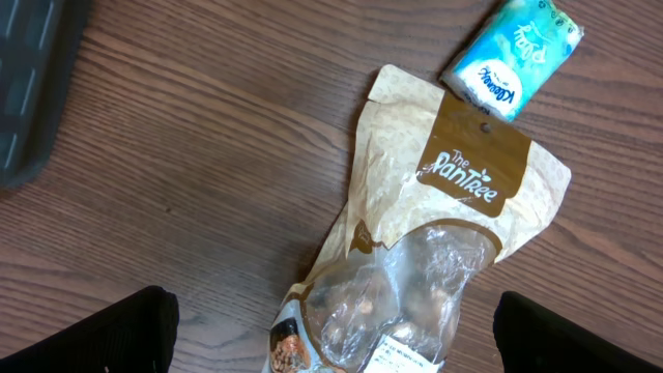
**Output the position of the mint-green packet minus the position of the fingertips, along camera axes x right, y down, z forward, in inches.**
(4.9, -5.0, 4.4)

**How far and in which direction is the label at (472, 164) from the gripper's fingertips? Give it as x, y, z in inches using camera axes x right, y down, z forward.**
(3.4, -1.9, 4.3)

